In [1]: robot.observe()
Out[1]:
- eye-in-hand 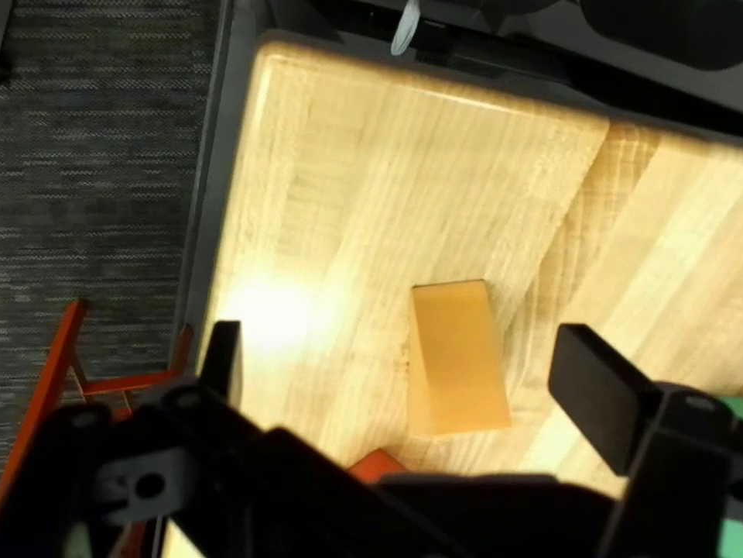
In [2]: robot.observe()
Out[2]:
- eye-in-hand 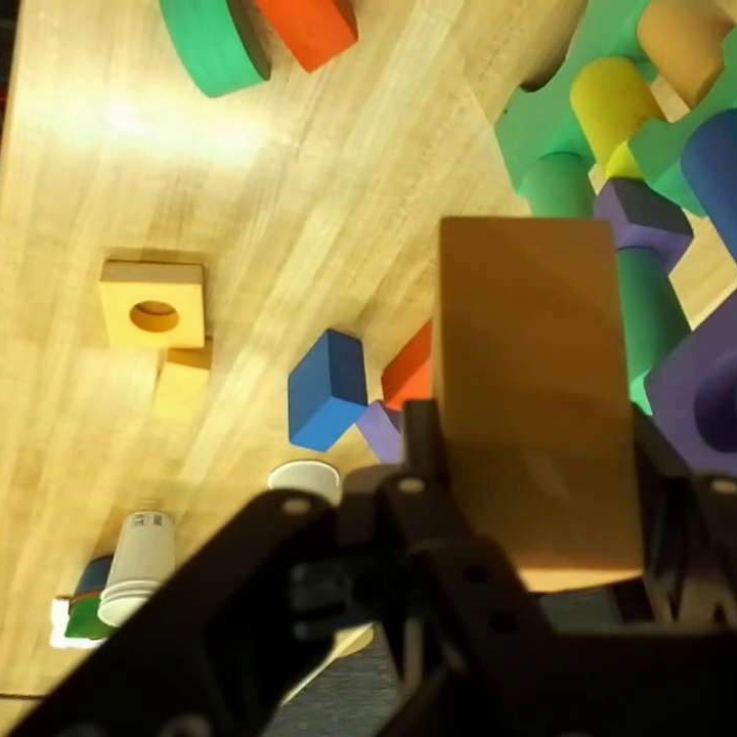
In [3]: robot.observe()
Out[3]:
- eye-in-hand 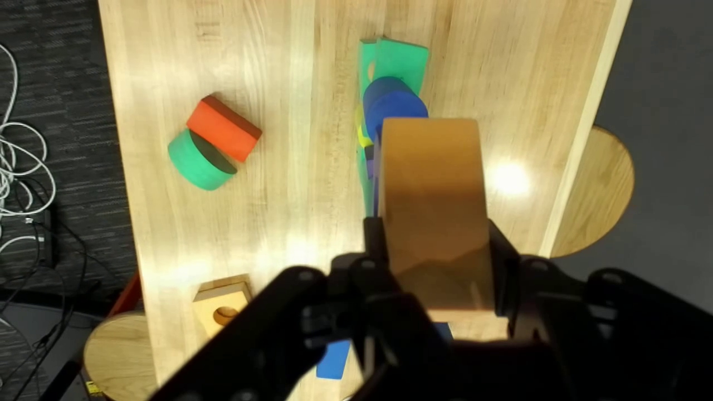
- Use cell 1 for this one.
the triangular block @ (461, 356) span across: 1.9 inches
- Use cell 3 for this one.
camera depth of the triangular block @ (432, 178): 6.2 inches
